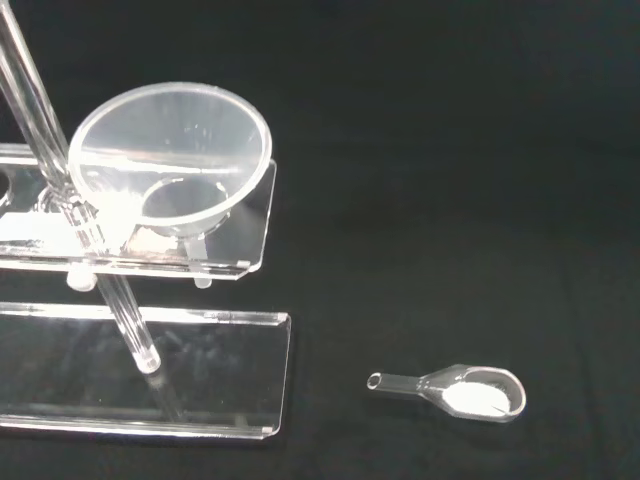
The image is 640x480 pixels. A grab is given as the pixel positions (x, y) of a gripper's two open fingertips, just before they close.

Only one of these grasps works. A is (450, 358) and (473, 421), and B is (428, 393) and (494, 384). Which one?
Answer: A

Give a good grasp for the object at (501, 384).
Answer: [[466, 356], [479, 423]]

